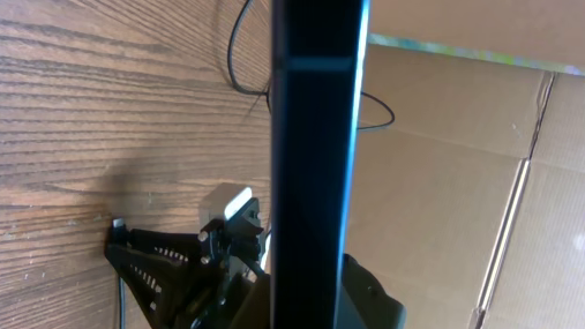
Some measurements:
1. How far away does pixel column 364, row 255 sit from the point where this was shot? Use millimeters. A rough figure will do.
1022mm.
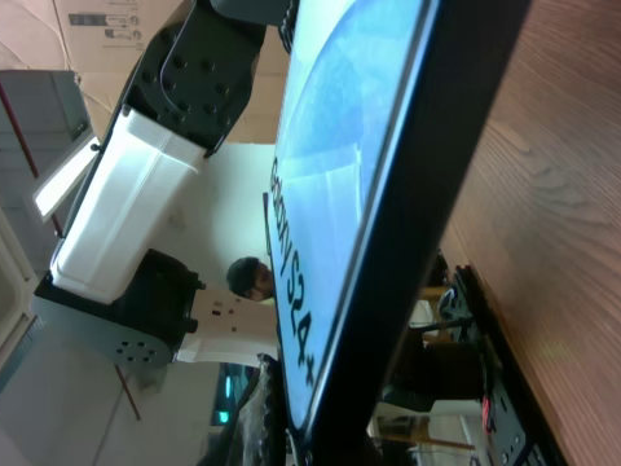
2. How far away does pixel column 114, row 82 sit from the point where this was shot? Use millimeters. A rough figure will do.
811mm.
